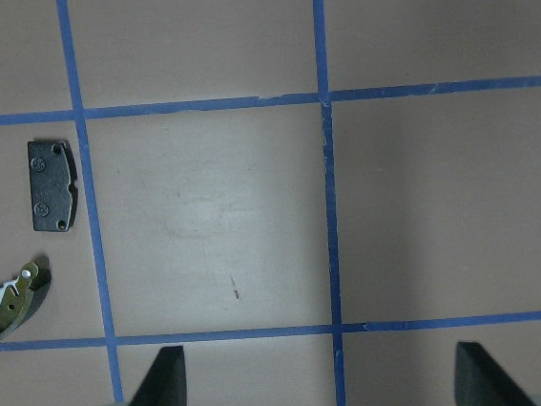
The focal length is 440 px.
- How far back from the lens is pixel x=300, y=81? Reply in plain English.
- It's about 42.2 centimeters away.
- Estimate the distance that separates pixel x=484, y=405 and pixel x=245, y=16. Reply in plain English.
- About 38.1 centimeters apart.
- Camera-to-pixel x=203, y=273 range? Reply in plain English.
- I'd estimate 46.4 centimeters.
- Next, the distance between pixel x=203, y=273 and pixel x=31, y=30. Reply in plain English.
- Roughly 28.9 centimeters.
